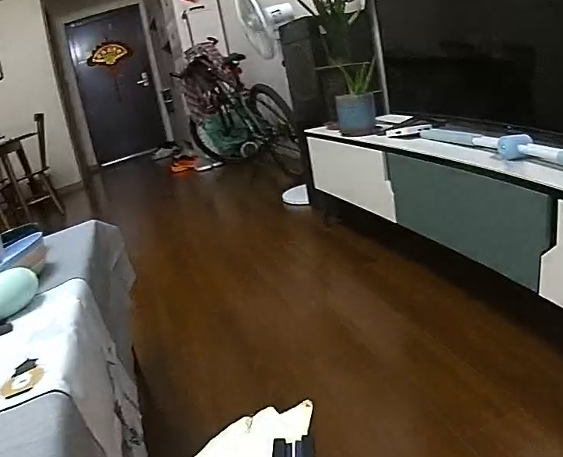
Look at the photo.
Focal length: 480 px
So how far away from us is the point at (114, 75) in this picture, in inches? 228.6
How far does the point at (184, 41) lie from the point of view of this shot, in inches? 155.2
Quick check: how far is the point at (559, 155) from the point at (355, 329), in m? 0.674
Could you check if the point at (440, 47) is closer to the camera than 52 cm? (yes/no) no
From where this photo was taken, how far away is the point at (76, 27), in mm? 5467
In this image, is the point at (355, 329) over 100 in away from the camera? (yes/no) no
